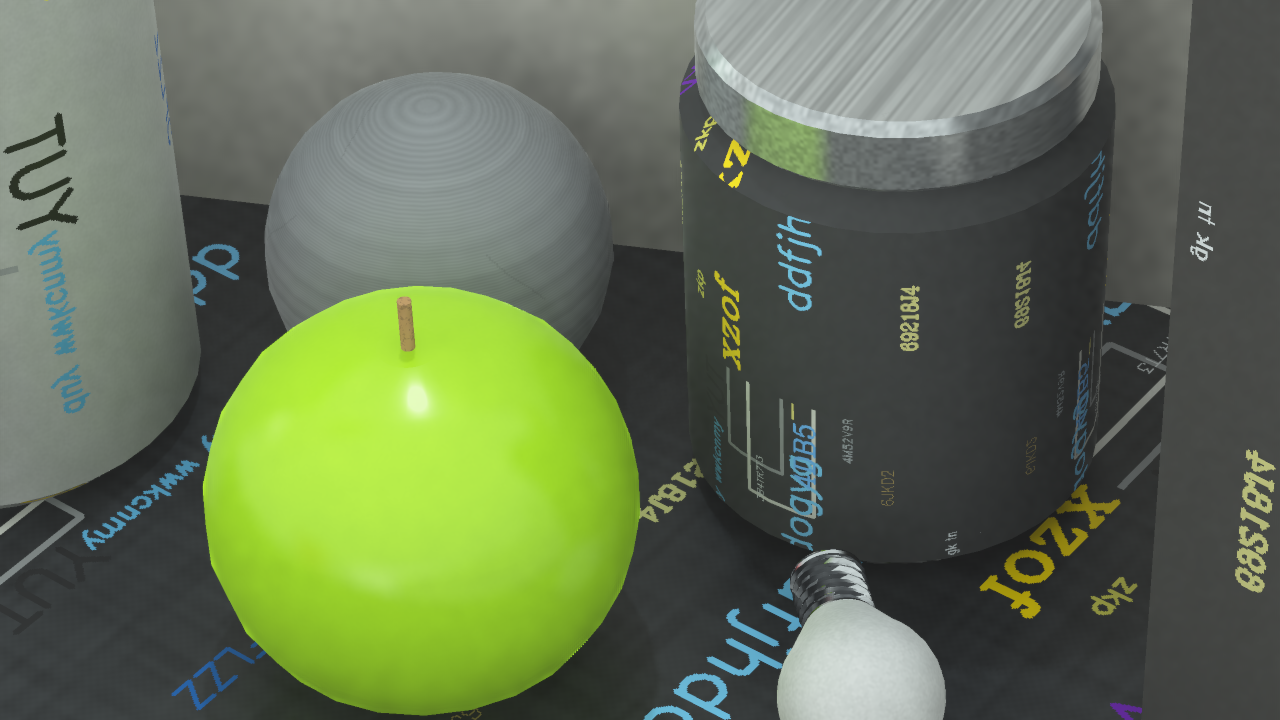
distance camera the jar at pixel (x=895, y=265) 67.8 centimeters
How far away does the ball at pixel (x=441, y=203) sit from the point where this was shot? 72.2 centimeters
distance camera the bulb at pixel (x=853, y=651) 67.4 centimeters
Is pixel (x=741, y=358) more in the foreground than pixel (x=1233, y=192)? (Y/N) N
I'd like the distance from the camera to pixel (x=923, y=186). 67.1 centimeters
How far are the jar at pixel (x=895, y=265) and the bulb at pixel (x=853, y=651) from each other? 6.7 centimeters
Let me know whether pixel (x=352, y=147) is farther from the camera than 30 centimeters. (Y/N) Y
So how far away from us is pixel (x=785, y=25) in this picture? 68.7 centimeters
